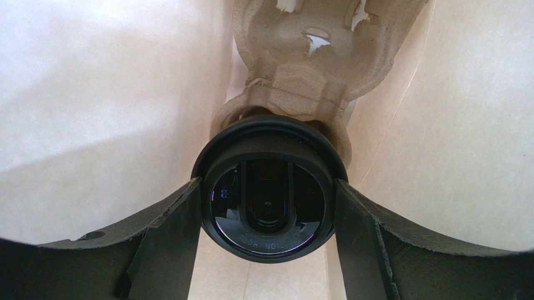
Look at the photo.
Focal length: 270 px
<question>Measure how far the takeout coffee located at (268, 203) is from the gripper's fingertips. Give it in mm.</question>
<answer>The fingertips are 10 mm from the takeout coffee located at (268, 203).</answer>
